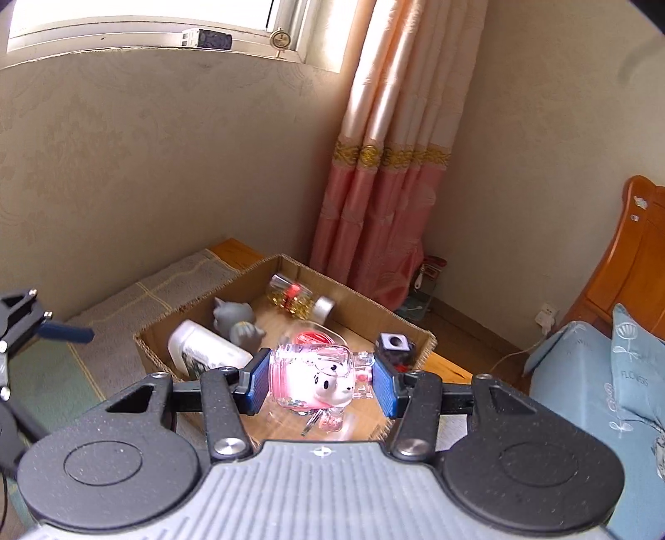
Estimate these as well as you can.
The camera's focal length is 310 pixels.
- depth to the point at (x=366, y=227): 82.3 cm
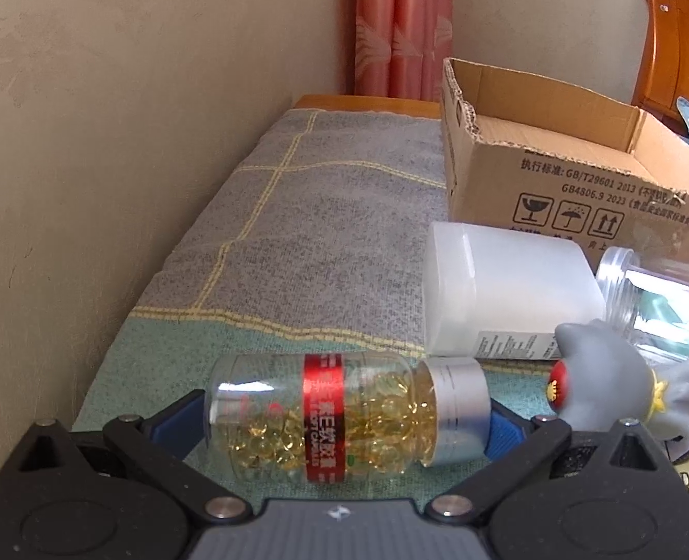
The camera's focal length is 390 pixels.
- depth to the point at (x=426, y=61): 68.8 cm
